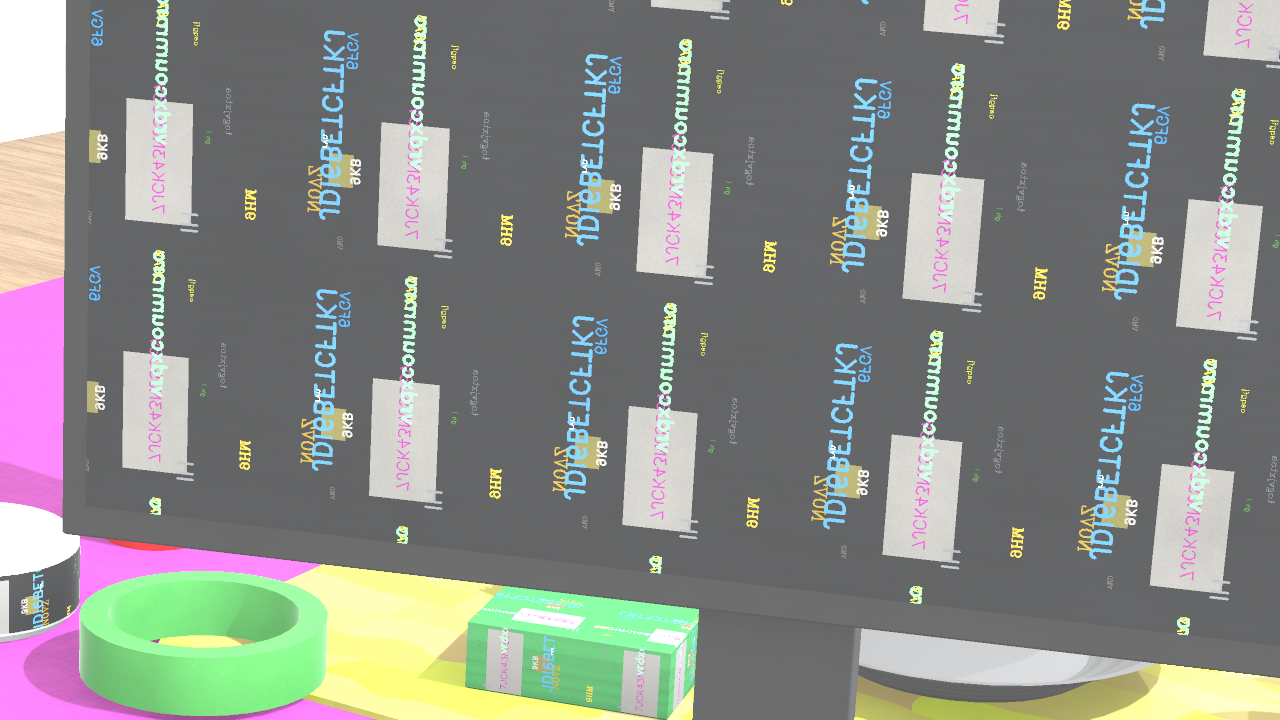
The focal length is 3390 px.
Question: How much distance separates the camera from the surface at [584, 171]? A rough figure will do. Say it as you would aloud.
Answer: one thousand one hundred forty-six millimetres

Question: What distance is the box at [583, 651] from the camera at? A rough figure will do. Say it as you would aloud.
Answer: one thousand three hundred thirty-one millimetres

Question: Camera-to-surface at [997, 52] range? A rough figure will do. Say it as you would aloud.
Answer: one thousand one hundred eight millimetres

